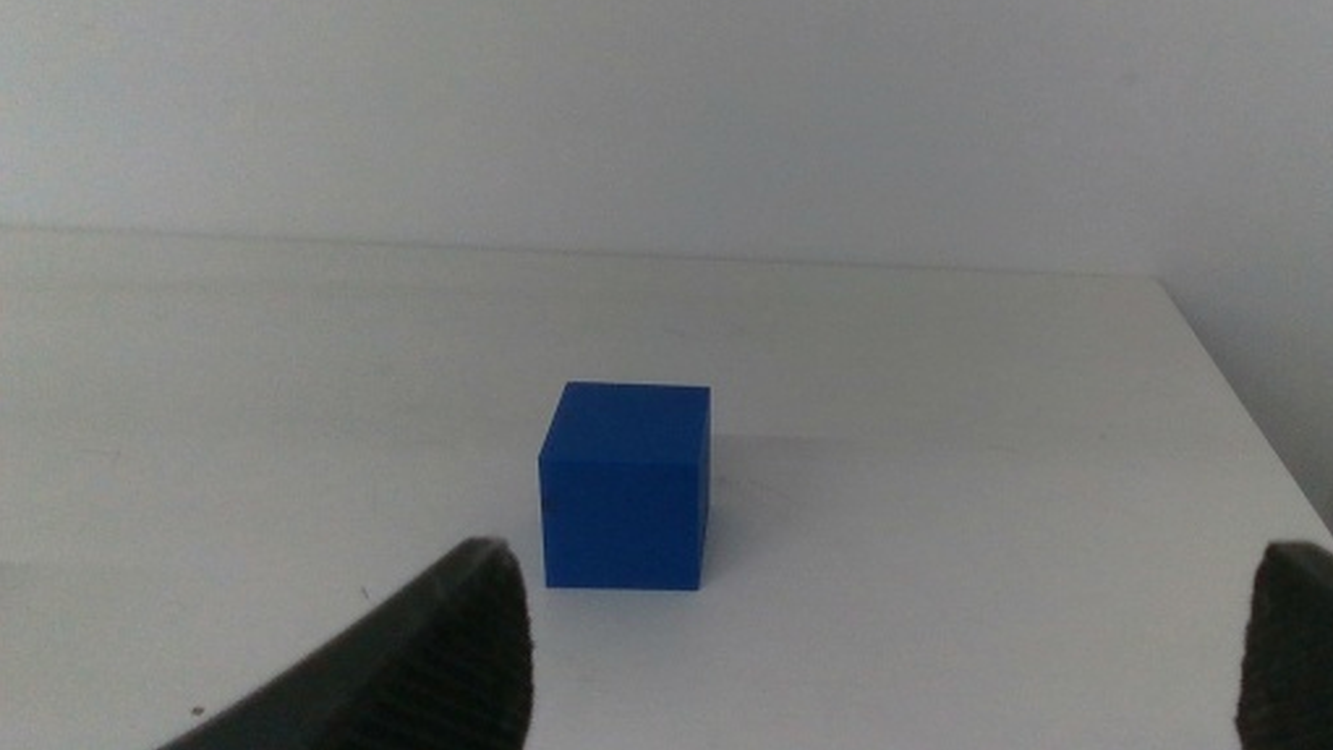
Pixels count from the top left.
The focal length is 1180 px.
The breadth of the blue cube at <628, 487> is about 5.4 cm.
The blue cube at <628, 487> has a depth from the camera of 37.4 cm.
